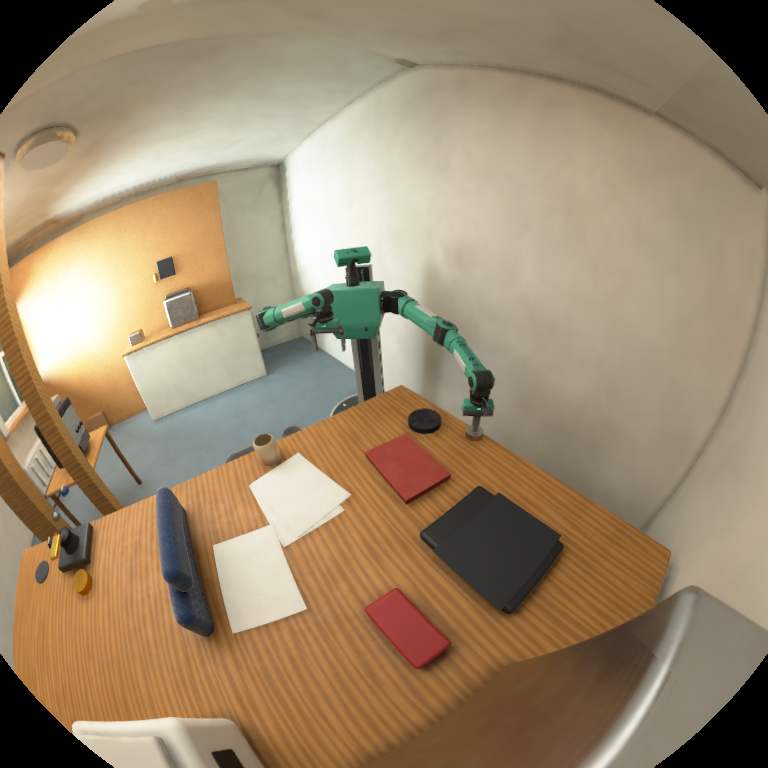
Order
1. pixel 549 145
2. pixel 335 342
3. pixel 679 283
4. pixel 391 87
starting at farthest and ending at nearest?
pixel 335 342 > pixel 391 87 > pixel 549 145 > pixel 679 283

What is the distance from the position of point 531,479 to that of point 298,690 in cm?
91.4

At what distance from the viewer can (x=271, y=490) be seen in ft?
2.833

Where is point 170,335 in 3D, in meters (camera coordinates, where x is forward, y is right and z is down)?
(2.315, -2.208, -0.502)

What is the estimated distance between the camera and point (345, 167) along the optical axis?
75.60 inches

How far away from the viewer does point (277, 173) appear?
2983 mm

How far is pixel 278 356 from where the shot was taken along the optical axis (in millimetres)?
3697

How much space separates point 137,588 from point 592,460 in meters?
2.017

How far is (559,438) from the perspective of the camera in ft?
4.371

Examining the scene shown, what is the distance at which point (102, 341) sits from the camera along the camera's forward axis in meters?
2.081

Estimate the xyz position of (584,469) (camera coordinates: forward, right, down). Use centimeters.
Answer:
(123.2, 110.1, 47.0)

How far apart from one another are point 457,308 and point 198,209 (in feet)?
9.884

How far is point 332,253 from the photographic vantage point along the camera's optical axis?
2.630m

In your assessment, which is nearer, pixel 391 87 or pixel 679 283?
pixel 679 283

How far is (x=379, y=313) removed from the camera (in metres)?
1.466

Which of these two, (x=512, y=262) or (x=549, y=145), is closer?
(x=549, y=145)

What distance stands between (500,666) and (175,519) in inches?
34.95

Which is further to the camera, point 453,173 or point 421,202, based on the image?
point 421,202

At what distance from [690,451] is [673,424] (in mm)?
169

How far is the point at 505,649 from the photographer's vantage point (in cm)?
39.3

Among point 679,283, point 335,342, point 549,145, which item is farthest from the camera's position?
point 335,342

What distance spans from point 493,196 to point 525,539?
4.790 feet

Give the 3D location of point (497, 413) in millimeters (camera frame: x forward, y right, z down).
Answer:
(1672, 713, 185)
